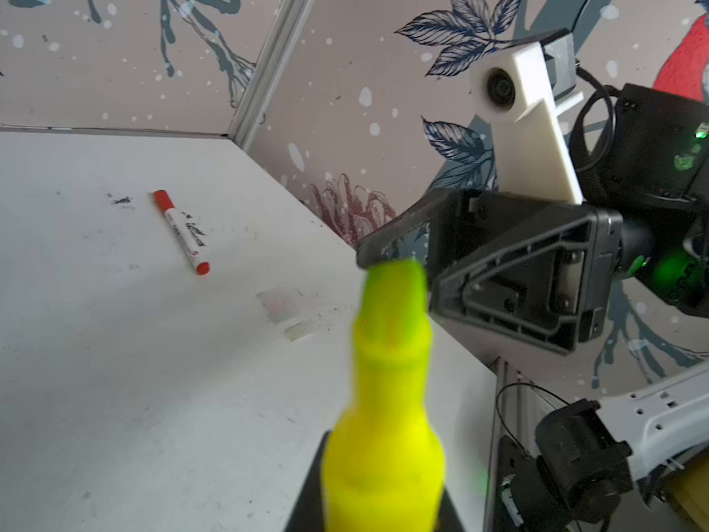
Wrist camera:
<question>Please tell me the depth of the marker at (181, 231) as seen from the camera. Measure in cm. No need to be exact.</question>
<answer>49 cm.</answer>
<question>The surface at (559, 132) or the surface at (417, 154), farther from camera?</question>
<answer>The surface at (417, 154).</answer>
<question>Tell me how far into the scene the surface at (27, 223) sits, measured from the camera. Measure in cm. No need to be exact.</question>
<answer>39 cm.</answer>
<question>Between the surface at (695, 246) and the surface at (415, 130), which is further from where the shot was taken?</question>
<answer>The surface at (415, 130).</answer>
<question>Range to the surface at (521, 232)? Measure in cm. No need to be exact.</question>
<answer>16 cm.</answer>
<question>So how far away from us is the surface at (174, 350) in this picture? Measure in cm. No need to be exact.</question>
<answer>38 cm.</answer>
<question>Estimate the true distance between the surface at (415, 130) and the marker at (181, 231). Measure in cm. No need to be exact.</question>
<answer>44 cm.</answer>
